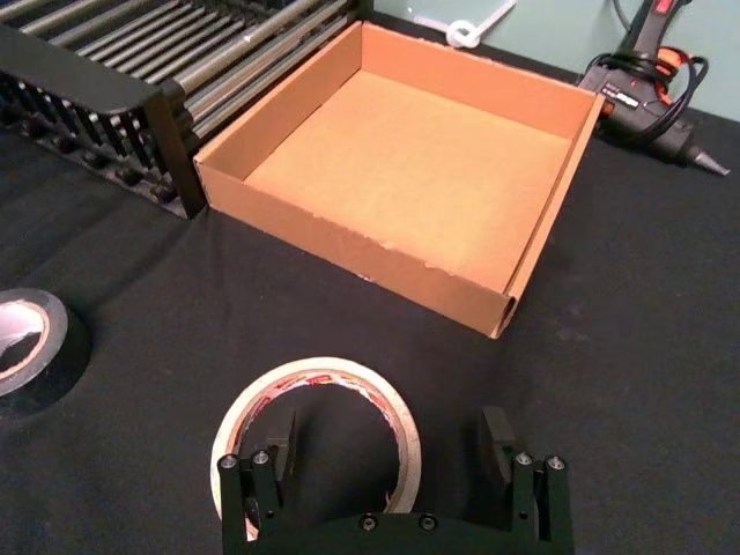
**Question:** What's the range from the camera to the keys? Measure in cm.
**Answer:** I don't see any keys in this image.

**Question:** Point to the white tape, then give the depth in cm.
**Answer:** column 315, row 431, 21.3 centimeters

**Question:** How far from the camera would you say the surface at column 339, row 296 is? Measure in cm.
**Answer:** 25.7 centimeters

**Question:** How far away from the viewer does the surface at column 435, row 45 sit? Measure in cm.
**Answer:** 34.9 centimeters

